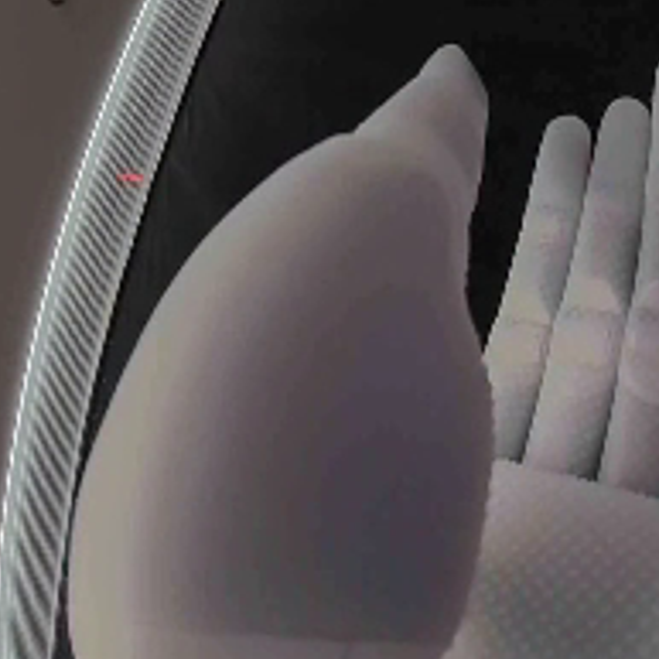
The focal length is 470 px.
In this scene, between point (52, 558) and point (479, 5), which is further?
point (52, 558)

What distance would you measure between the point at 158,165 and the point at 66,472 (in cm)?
76.4

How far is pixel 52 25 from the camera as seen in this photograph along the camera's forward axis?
1.025m

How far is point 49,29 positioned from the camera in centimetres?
102.1

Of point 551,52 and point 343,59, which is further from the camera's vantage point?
point 343,59

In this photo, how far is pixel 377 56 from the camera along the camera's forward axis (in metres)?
0.883

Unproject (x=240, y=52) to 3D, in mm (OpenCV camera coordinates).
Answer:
(-264, -599, 1187)

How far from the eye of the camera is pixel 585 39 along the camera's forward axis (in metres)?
0.605

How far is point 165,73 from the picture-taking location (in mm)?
1262

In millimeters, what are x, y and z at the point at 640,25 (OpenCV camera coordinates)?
(482, -376, 550)

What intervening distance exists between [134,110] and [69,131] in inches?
7.58

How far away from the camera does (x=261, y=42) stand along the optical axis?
114.0 centimetres

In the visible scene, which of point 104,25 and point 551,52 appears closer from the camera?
point 551,52

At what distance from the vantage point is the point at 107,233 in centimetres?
124.5

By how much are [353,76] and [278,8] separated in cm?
39.6

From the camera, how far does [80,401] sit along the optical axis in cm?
127.2

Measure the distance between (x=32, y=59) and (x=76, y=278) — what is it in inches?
18.69

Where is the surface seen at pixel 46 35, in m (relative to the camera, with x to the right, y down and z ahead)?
(-0.775, -0.569, 1.022)

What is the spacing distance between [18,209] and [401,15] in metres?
1.029

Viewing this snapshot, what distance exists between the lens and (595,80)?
0.589 m

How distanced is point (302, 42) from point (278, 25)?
131mm
